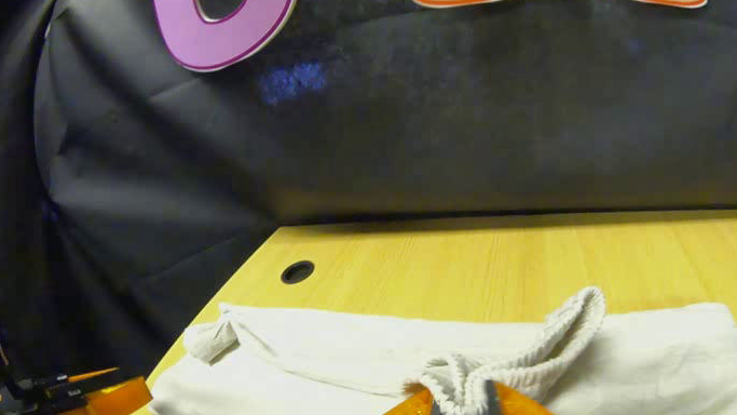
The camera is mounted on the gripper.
Prompt: Quick check: how far is the table located at x=543, y=263 from pixel x=277, y=403? Report lengths in cm. Round it. Number only.
Response: 35

Prompt: Say the depth of the dark cloth wall located at x=467, y=117. Report lengths in cm. Round it. Number only.
Response: 41

Prompt: Can you tell how far the table located at x=543, y=263 is from the camera? Report lengths in cm. Round it. Number only.
Response: 38

Prompt: Depth to pixel x=277, y=403, please. Report lengths in cm. Round it. Number only.
Response: 27

Prompt: I'd like to know the distance between the dark cloth wall located at x=467, y=117 and pixel x=641, y=309. Report lengths in cm. Round it. Number only.
Response: 33

Prompt: what depth is pixel x=630, y=26 at
Report lengths in cm. Round it. Number only.
Response: 26

Prompt: distance from camera to pixel x=668, y=228? Report lengths in cm. Round it. Number only.
Response: 34

Prompt: closer one? pixel x=271, y=212 / pixel x=641, y=130
Response: pixel x=641, y=130

